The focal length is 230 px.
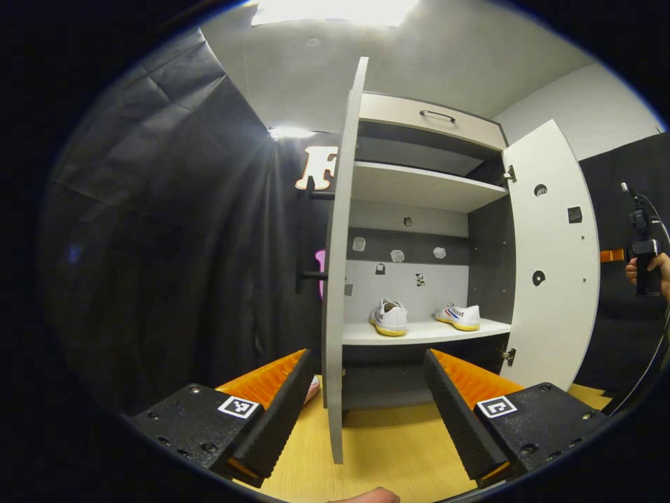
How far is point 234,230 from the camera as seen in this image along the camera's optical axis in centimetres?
95.9

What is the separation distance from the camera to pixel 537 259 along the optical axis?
36.4 centimetres

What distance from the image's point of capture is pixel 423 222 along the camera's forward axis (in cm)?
76.1

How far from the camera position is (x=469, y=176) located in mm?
717

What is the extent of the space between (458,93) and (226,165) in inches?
81.46

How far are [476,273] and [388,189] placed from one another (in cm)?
45.6

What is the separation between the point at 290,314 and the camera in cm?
104.0

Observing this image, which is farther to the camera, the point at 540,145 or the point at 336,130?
the point at 336,130

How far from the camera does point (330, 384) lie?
0.600 ft

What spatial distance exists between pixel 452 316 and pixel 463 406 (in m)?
0.54

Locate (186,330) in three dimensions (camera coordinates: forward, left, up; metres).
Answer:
(0.597, 0.524, -0.295)

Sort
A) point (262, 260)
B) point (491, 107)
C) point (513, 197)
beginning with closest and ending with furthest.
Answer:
point (513, 197), point (262, 260), point (491, 107)

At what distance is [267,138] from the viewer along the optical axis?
1094 millimetres

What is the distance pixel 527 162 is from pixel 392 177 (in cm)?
39.0

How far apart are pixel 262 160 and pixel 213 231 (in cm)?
57.2

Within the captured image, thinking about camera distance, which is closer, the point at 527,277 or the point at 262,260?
the point at 527,277

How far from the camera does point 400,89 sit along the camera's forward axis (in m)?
1.48

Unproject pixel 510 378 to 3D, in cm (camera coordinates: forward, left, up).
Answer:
(35.7, -44.8, -39.3)

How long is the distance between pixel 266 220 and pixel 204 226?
1.348ft

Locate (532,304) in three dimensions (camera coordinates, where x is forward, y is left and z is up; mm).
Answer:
(361, -465, -147)

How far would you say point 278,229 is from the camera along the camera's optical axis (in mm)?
1097

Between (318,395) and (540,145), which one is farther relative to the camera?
(318,395)

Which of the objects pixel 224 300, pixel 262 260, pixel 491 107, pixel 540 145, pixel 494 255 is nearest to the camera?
pixel 540 145
